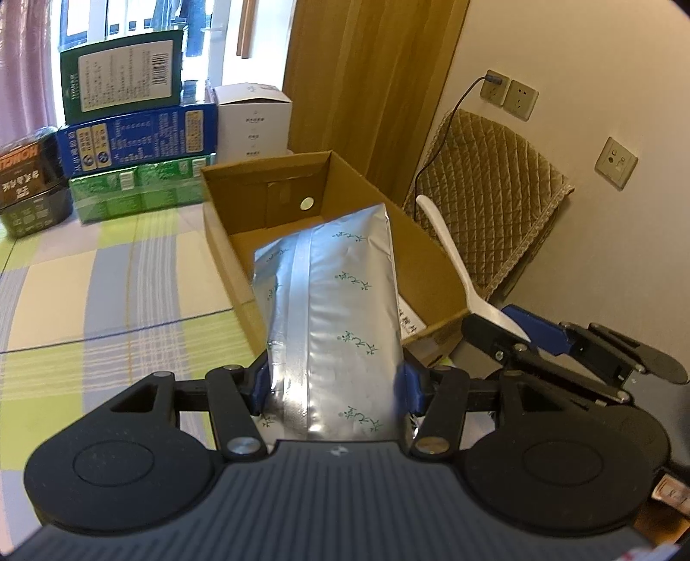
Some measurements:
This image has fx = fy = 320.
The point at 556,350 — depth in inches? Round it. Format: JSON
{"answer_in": 7}
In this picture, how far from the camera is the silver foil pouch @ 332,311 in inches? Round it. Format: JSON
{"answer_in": 5}
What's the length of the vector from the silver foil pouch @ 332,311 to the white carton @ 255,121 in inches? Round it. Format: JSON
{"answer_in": 19}
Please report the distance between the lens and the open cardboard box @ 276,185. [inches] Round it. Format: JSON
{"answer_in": 19}
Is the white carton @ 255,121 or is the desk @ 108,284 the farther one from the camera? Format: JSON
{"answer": "white carton"}
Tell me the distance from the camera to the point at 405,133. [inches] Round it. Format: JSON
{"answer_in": 36}
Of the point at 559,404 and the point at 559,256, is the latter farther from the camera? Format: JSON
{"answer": true}
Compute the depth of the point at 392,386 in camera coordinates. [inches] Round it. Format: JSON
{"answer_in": 5}
